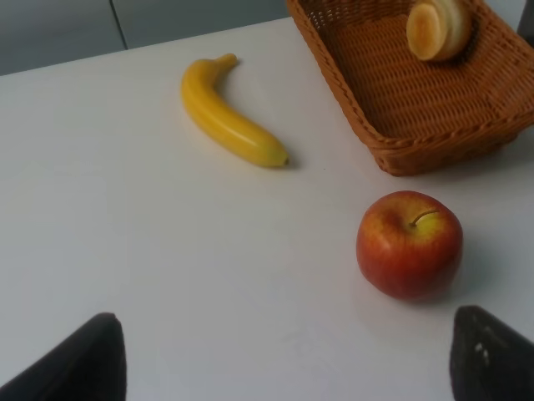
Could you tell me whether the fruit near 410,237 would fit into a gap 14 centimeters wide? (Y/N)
Y
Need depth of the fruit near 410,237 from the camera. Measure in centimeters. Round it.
Depth: 35 centimeters.
